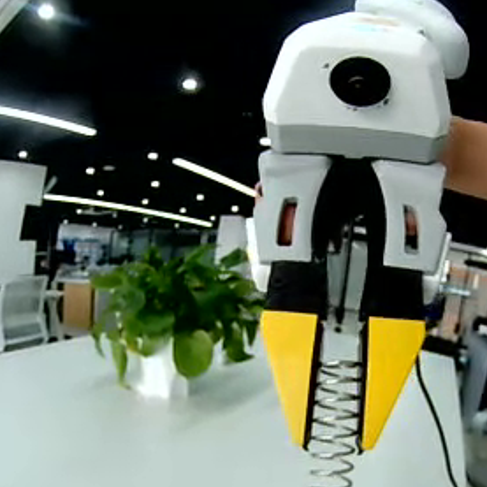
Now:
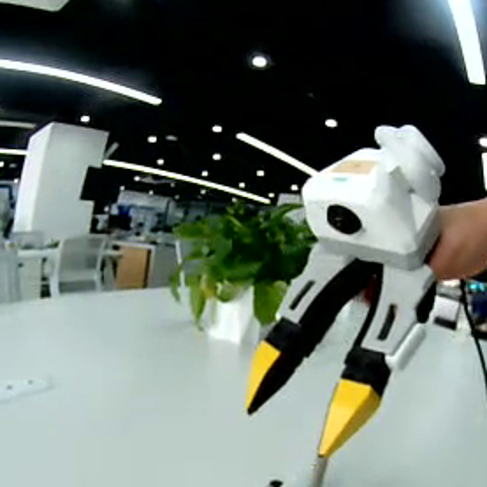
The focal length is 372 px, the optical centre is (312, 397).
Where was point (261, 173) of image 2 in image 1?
[200, 197]
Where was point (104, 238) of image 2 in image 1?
[45, 279]
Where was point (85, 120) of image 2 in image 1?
[22, 155]
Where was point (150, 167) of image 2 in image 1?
[91, 199]
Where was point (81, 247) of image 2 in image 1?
[23, 290]
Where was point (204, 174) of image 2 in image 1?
[145, 202]
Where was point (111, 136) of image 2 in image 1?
[49, 170]
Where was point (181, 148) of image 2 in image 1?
[120, 178]
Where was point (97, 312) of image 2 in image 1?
[28, 373]
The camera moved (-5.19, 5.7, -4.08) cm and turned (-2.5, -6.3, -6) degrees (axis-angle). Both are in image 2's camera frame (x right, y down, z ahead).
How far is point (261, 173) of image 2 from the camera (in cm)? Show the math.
Same point in image 1: (200, 197)
Lens distortion: too large to triangulate
Estimated depth ≈ 561.3 cm
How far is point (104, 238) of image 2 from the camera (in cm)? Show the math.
Same point in image 1: (45, 279)
Lens distortion: too large to triangulate
Estimated depth ≈ 268.4 cm
